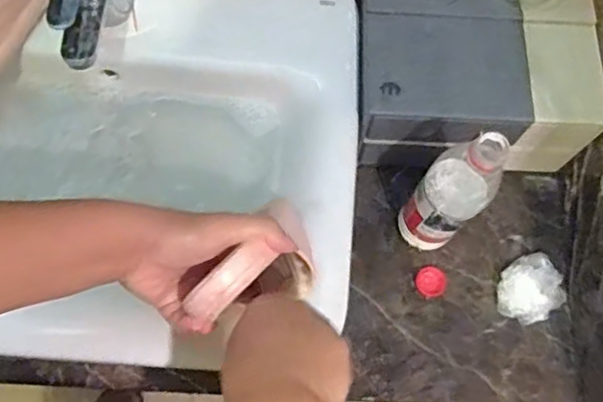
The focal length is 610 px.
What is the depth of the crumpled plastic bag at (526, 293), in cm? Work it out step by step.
Opposite edges: (531, 253), (531, 325)
True span ≈ 7.9 cm
Span in the image = 325 − 253 = 72 px
Distance from the camera = focal length × true span / span in the image = 610 × 7.9 / 72 = 66.9 cm
